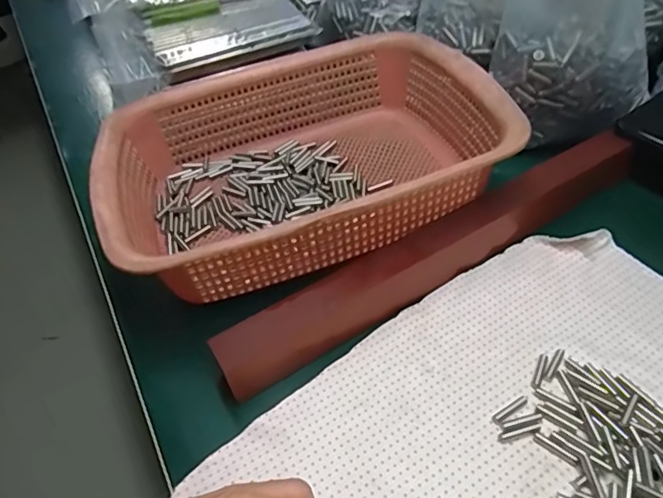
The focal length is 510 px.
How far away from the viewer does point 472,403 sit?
11.70 inches

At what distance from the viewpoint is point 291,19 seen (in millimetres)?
473

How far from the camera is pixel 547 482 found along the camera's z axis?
26.2 centimetres

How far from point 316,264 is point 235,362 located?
8.9 cm

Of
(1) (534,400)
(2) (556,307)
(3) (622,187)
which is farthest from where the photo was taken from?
(3) (622,187)

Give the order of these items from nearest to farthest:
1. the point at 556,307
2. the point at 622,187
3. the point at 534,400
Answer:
the point at 534,400
the point at 556,307
the point at 622,187

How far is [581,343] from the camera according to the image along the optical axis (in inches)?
12.50

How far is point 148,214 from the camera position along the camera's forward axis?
411mm

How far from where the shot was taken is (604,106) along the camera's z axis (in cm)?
41.5

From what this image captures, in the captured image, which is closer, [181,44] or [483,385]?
[483,385]

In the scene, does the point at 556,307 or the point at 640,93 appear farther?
the point at 640,93

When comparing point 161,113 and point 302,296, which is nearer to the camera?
point 302,296

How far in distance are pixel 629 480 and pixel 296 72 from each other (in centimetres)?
39.1

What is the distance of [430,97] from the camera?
18.11 inches

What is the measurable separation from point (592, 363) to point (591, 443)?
54 millimetres

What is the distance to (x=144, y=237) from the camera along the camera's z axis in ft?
1.23

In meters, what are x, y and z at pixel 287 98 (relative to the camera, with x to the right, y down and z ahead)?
(-0.041, -0.140, 0.478)

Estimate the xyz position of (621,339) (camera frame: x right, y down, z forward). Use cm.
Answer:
(18.0, 5.6, 31.7)

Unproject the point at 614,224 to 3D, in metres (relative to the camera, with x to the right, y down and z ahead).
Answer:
(0.234, -0.020, 0.424)

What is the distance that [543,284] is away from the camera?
355 millimetres

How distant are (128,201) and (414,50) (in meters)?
0.28

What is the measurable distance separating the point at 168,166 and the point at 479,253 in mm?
287

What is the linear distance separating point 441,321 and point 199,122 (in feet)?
0.93
